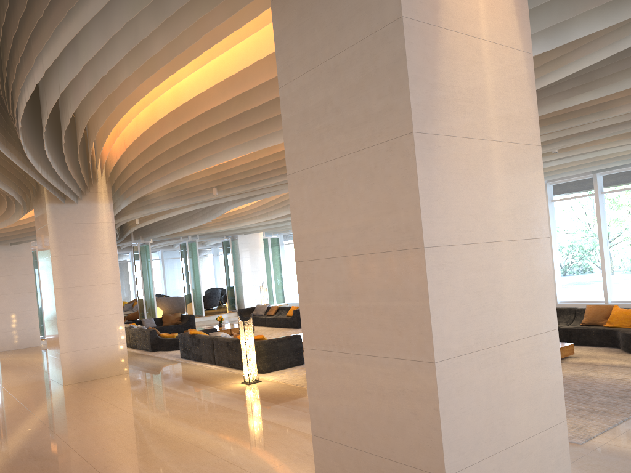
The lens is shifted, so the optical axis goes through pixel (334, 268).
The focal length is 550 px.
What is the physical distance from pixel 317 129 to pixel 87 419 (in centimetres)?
604

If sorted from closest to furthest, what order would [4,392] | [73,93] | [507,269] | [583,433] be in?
[507,269] → [583,433] → [73,93] → [4,392]

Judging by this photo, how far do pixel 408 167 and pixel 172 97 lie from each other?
4698 millimetres

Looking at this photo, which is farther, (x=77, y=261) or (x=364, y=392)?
(x=77, y=261)

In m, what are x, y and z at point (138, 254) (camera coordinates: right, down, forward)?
(-7.73, -0.55, 21.54)

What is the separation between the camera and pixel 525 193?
356 centimetres

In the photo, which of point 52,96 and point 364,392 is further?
point 52,96

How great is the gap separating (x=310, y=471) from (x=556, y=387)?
2.34 metres

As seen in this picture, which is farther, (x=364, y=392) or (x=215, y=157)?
(x=215, y=157)

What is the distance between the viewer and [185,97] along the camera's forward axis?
649cm

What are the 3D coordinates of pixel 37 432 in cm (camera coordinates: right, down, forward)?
(-392, 217, 721)

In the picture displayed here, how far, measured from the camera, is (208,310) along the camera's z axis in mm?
26618

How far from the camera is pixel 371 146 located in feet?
10.5

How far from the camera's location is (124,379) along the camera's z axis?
10627 mm

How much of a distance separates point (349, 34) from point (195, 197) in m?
9.31

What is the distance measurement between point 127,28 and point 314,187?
2127 millimetres

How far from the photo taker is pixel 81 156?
9.46 meters

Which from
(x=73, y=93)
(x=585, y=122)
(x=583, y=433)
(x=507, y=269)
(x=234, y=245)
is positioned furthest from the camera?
(x=234, y=245)

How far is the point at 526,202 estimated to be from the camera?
3.57m

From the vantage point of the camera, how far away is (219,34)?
16.1ft

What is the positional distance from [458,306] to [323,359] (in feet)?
3.62

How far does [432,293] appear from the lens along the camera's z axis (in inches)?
117

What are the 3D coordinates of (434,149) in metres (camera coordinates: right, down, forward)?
(0.55, -0.66, 3.04)
